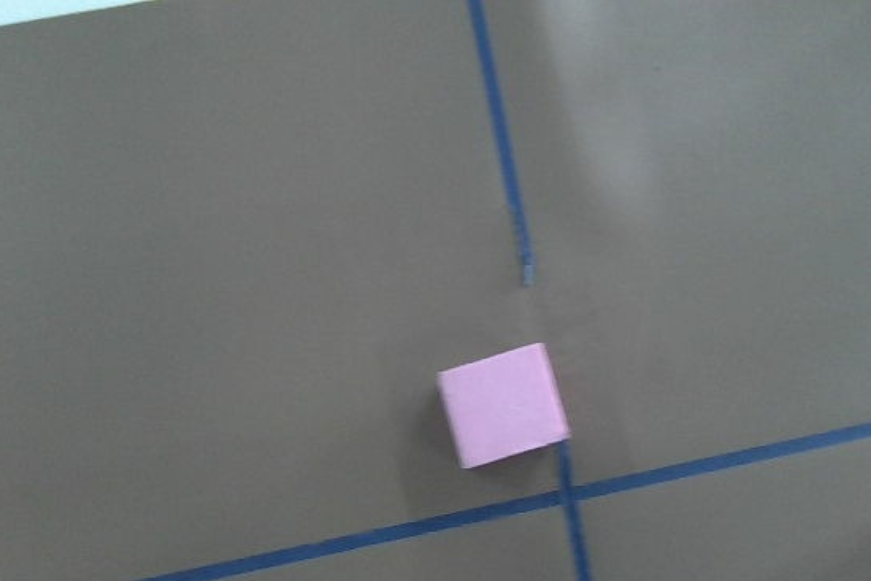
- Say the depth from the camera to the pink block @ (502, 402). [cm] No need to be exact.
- 43 centimetres
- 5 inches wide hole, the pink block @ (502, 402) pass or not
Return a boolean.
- True
